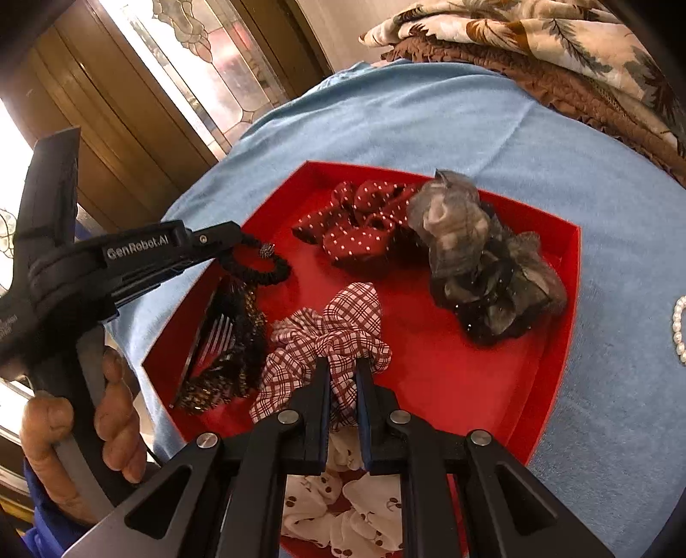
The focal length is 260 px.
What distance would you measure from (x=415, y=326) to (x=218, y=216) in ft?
0.934

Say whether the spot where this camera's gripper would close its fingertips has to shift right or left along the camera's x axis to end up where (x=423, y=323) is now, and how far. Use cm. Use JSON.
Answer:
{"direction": "right", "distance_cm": 5.0}

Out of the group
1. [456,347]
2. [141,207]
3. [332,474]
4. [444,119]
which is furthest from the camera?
[141,207]

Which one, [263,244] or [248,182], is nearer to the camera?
[263,244]

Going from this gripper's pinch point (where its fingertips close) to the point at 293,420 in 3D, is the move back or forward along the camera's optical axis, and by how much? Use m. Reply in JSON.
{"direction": "back", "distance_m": 0.053}

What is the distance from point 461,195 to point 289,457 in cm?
12.2

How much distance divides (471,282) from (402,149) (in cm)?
21.1

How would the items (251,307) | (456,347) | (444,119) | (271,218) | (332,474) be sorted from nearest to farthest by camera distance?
(332,474) < (456,347) < (251,307) < (271,218) < (444,119)

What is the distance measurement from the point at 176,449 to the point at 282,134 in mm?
459

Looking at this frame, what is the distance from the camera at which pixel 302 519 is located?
0.086 meters

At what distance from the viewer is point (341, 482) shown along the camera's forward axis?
0.328 feet

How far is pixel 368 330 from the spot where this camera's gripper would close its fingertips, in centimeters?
2.5

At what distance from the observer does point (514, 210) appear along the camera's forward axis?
137 mm

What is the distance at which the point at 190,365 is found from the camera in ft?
0.455

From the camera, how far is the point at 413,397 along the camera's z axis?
0.133m

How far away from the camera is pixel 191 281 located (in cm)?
25.3

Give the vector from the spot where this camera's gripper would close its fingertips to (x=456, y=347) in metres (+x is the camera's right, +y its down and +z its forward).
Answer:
(0.066, -0.009, 0.009)

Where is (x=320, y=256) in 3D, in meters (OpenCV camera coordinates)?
(-0.013, -0.032, 0.200)

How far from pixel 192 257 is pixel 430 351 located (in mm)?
153

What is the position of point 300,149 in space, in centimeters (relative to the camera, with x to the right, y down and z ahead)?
(-5.4, -21.1, 33.0)

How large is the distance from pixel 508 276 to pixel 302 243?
15.7cm

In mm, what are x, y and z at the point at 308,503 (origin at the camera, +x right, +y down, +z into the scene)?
(-13, 90, 90)

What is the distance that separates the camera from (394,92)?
35.1 cm

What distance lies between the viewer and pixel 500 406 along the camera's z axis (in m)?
0.114

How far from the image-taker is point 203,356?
14.4cm

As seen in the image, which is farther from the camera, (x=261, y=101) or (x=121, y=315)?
(x=261, y=101)

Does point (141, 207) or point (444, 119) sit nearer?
point (444, 119)
